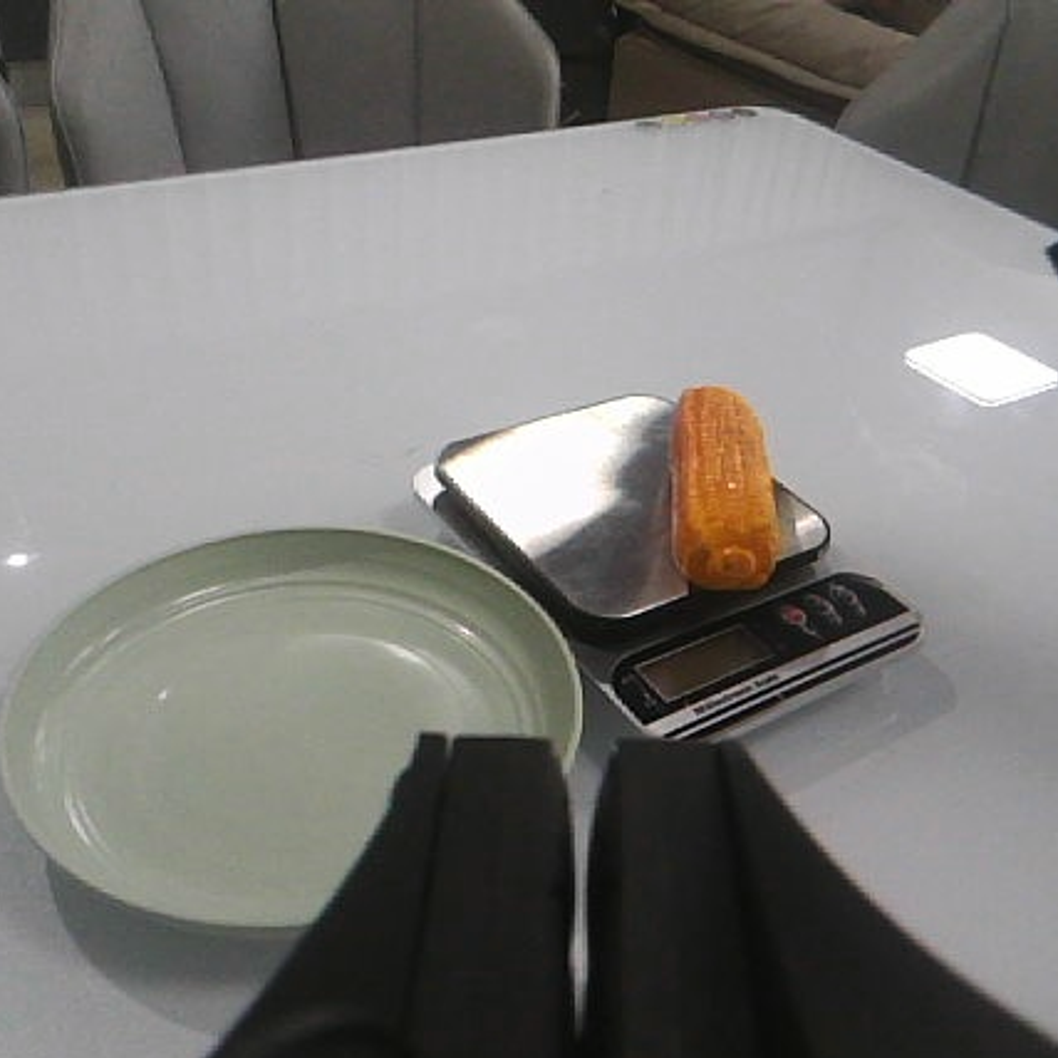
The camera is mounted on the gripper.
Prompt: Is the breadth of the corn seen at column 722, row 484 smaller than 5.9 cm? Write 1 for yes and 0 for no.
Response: 1

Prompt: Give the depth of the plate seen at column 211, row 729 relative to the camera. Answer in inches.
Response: 17.4 in

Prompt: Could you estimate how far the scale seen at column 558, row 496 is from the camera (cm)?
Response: 52.9 cm

